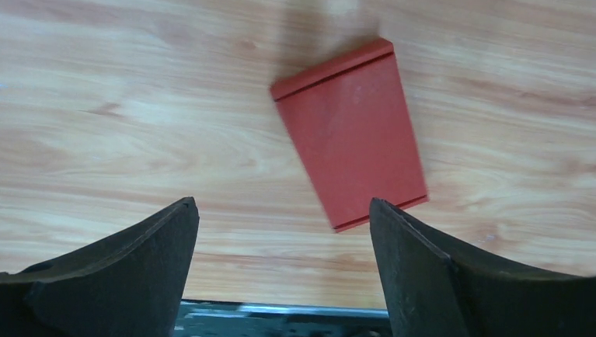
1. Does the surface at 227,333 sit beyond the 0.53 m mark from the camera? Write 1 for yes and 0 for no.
0
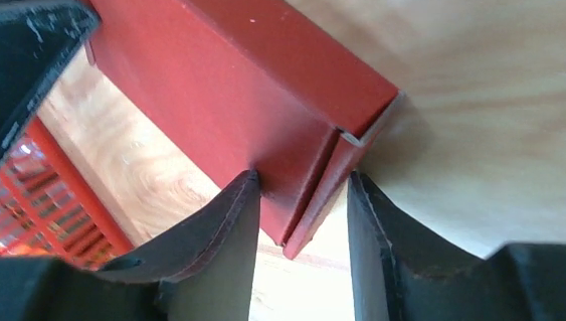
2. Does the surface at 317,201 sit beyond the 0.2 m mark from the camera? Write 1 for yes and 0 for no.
0
